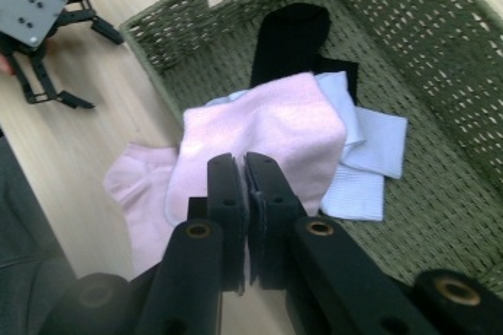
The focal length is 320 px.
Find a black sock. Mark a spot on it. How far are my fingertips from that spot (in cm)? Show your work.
Where the fingertips would meet: pixel (235, 184), depth: about 11.2 cm
Black sock: pixel (293, 32), depth: about 36.6 cm
Ahead = object depth - fingertip depth = 36.6 - 11.2 = 25.4 cm
Right of the fingertips: about 8.8 cm
Down from the fingertips: about -15.9 cm
Straight-line distance = sqrt(ahead^2 + right^2 + down^2) = sqrt(25.4^2 + 8.8^2 + (-15.9)^2) = 31.2 cm
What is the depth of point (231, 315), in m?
0.341
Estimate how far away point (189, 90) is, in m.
0.381
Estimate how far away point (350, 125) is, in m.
0.327
